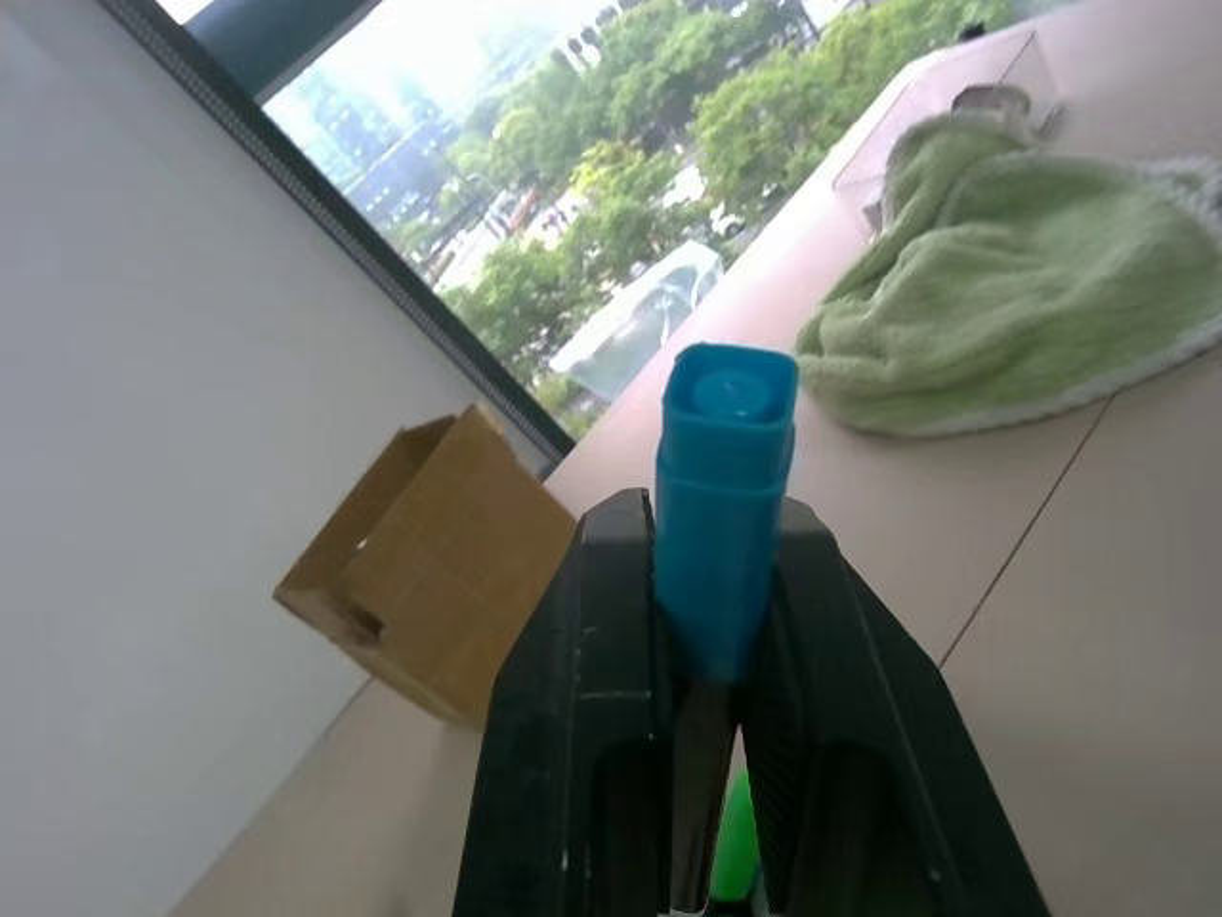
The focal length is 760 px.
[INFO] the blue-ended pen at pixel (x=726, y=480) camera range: 6.3 cm
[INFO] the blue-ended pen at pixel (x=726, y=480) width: 1.1 cm
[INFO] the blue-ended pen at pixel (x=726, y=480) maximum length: 3.0 cm
